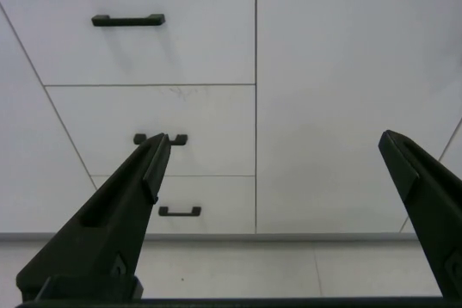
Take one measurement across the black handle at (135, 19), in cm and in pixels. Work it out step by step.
True size ≈ 10.6 cm
Opposite edges: (92, 21), (164, 19)
Size in the image = √((164 - 92)² + (21 - 19)²) = 72 px
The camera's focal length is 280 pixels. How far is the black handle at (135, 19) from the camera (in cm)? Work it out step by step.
Depth = focal length × true size / size in the image = 280 × 10.6 / 72 = 41.2 cm
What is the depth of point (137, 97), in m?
0.51
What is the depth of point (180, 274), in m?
0.77
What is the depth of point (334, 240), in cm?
84.8
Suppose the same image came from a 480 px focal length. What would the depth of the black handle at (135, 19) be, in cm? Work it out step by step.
Depth = focal length × true size / size in the image = 480 × 10.6 / 72 = 70.7 cm
